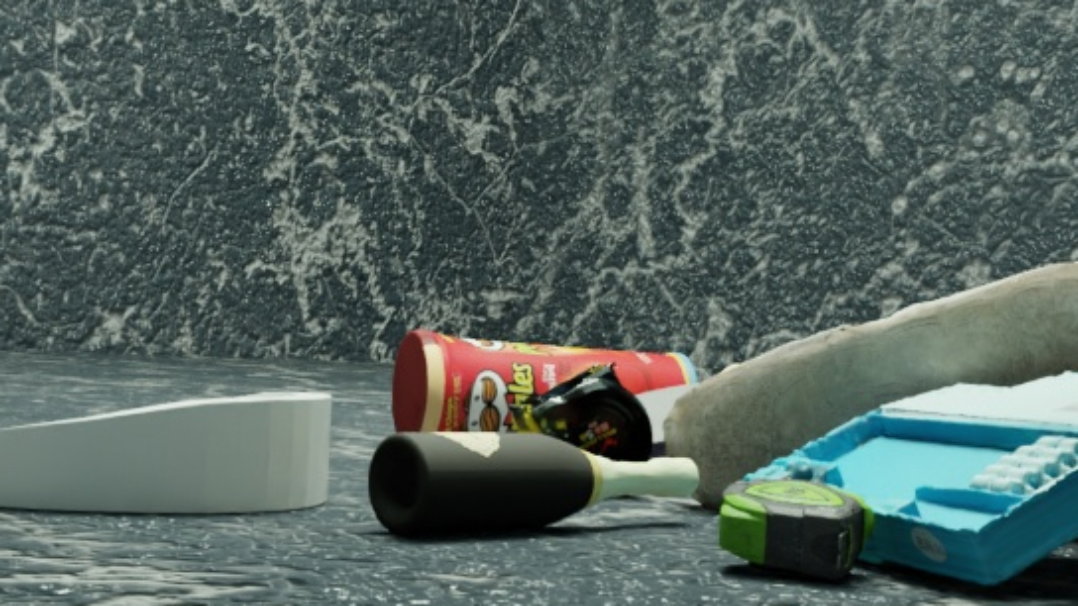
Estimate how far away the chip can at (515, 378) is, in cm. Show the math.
Opposite edges: (391, 378), (697, 378)
True size across the line of sight ≈ 22.8 cm
Apparent size = 697 - 391 = 306 px
Focal length ≈ 1820 px
Distance from the camera = focal length × true size / apparent size = 1820 × 22.8 / 306 = 135.6 cm
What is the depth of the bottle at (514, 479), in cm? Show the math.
Opposite edges: (368, 484), (699, 484)
True size across the line of sight ≈ 15.9 cm
Apparent size = 699 - 368 = 331 px
Distance from the camera = focal length × true size / apparent size = 1820 × 15.9 / 331 = 87.4 cm
